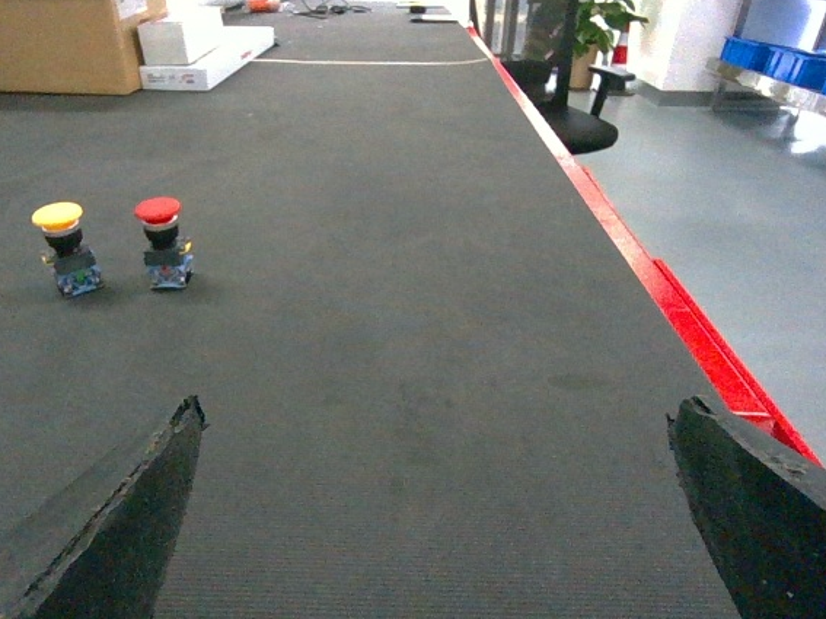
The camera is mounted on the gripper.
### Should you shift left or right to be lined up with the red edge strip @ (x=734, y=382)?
Right

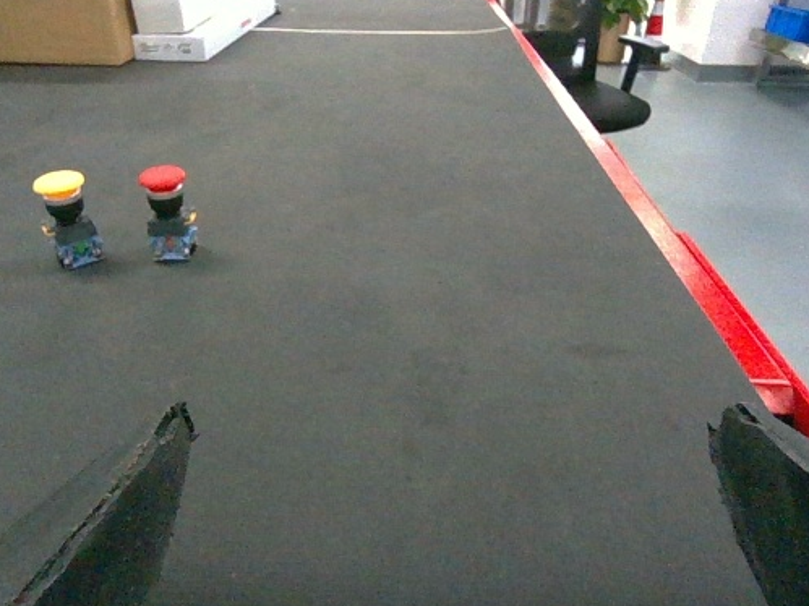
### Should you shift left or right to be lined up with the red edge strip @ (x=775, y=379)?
Right

